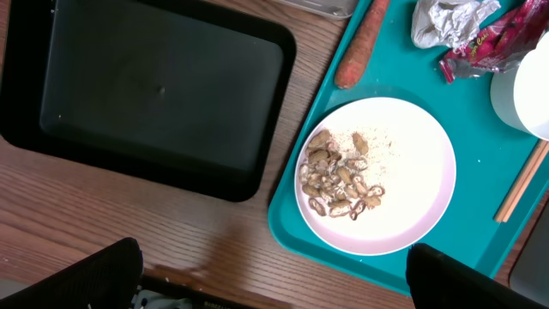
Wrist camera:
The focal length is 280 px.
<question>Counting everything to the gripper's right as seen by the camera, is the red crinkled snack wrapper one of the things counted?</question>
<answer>yes</answer>
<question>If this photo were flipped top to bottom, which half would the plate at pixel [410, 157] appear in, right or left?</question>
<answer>right</answer>
